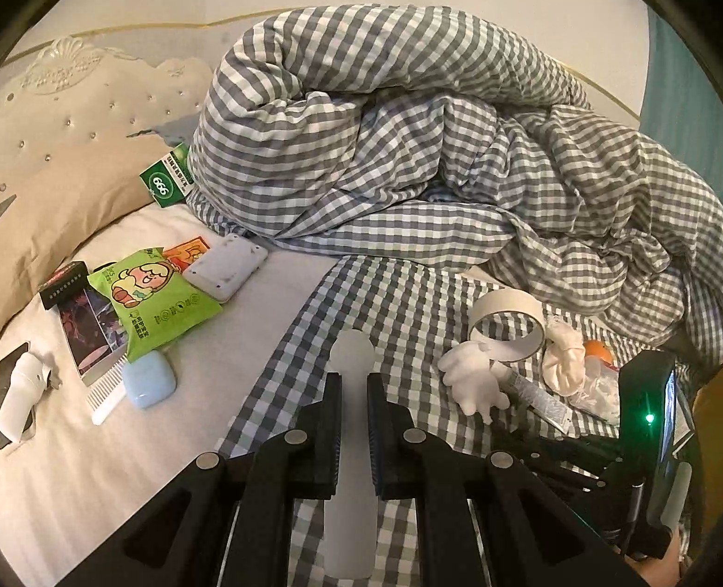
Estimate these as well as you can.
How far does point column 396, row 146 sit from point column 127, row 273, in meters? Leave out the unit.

0.326

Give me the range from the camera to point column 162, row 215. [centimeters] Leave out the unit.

41.0

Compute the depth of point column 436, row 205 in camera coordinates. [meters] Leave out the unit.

0.350

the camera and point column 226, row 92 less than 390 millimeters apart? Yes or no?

Yes

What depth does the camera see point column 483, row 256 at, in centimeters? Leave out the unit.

35.7

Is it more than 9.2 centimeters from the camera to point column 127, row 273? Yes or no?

Yes

